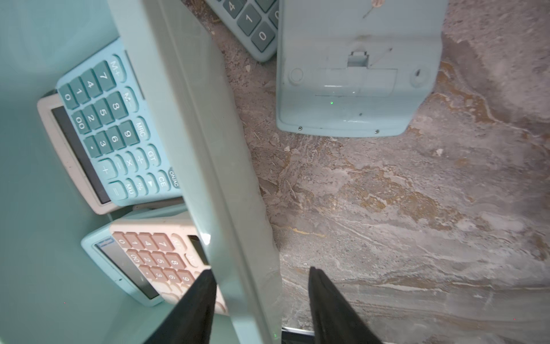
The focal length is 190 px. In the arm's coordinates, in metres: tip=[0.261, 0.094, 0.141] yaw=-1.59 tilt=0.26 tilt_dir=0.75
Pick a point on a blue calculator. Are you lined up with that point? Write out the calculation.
Blue calculator: pixel (116, 131)
Where the gripper would land: (286, 183)
Gap right in the image ~ -0.145 m
Gap up in the image ~ 0.058 m
Image right, in the arm's axes = (cos(yaw), sin(yaw)) = (cos(-1.59), sin(-1.59)) = (-0.019, -1.000)
Image up, in the arm's axes = (-sin(yaw), cos(yaw)) = (1.000, -0.019)
Move = gap right * image right + gap up * image up = -0.145 * (-0.019, -1.000) + 0.058 * (1.000, -0.019) = (0.061, 0.144) m
New position = tip + move = (0.261, 0.094) + (0.061, 0.144) = (0.322, 0.238) m
Distance to move = sqrt(0.061**2 + 0.144**2) = 0.156 m
Lined up (within 0.02 m)? 0.156 >= 0.02, so no
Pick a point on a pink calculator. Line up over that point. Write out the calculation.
Pink calculator: pixel (155, 256)
Where the gripper would land: (286, 183)
Gap right in the image ~ -0.109 m
Gap up in the image ~ -0.042 m
Image right, in the arm's axes = (cos(yaw), sin(yaw)) = (cos(-1.59), sin(-1.59)) = (-0.019, -1.000)
Image up, in the arm's axes = (-sin(yaw), cos(yaw)) = (1.000, -0.019)
Move = gap right * image right + gap up * image up = -0.109 * (-0.019, -1.000) + (-0.042) * (1.000, -0.019) = (-0.040, 0.110) m
New position = tip + move = (0.261, 0.094) + (-0.040, 0.110) = (0.221, 0.204) m
Distance to move = sqrt((-0.040)**2 + 0.110**2) = 0.117 m
Lined up before moving (within 0.02 m)? 0.117 >= 0.02, so no
